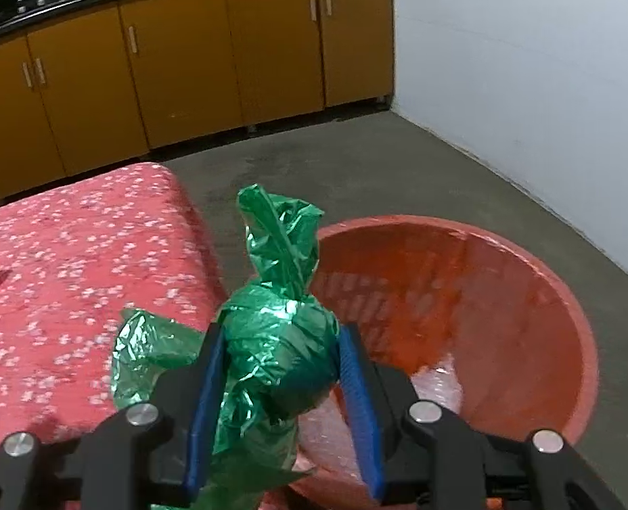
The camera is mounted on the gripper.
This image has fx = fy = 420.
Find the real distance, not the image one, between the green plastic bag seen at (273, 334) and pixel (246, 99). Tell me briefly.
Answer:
Just about 5.6 feet.
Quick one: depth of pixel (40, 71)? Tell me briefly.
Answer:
About 4.0 feet.
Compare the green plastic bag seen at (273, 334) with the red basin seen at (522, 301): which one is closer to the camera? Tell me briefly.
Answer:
The green plastic bag.
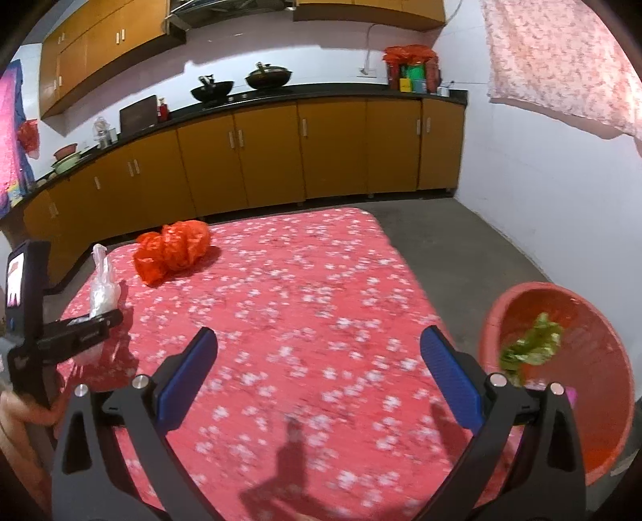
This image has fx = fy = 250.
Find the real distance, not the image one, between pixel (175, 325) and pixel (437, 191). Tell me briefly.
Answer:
Just about 6.5 feet.
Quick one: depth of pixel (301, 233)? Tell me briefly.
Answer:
About 1.2 feet.
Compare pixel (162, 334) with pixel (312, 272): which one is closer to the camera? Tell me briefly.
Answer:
Pixel (162, 334).
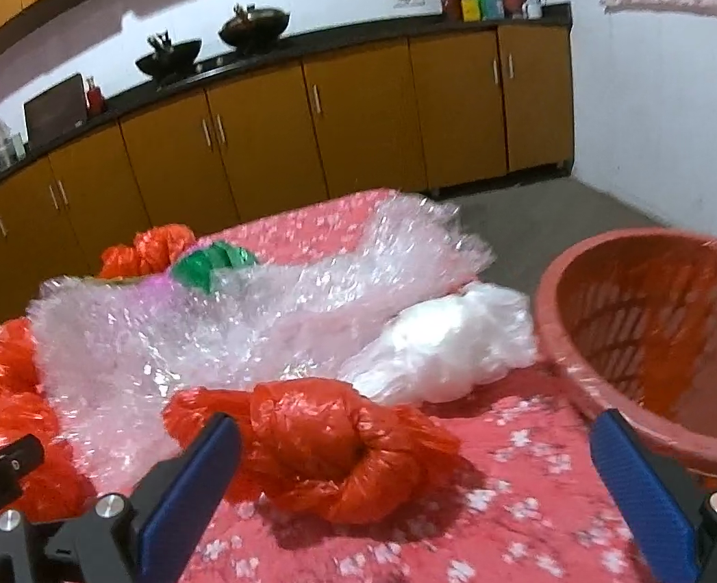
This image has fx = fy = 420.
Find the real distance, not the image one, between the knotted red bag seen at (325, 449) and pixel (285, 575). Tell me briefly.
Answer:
Just about 0.2 feet.
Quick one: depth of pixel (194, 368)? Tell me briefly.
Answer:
About 0.8 feet.
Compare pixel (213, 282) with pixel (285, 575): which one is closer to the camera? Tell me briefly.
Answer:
Pixel (285, 575).
